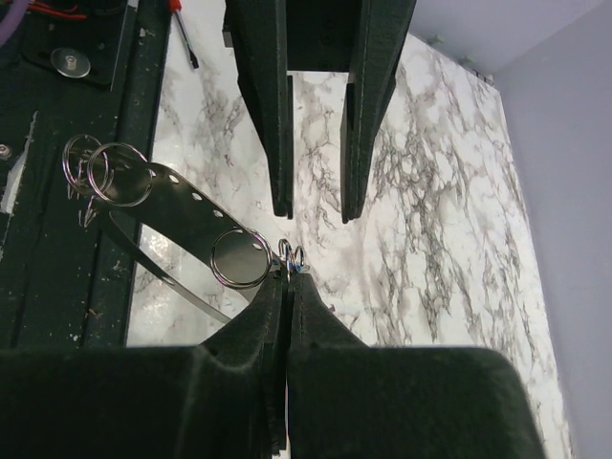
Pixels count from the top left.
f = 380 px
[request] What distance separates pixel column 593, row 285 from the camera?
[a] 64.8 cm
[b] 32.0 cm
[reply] a
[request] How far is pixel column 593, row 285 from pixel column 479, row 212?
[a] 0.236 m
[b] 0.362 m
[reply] a
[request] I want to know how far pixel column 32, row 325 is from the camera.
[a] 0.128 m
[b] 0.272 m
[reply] b
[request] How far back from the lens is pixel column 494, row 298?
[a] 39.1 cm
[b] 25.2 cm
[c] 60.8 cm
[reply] c
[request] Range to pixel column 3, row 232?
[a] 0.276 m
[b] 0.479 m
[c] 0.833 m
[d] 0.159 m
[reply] a
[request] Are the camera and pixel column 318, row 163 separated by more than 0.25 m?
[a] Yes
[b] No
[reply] a
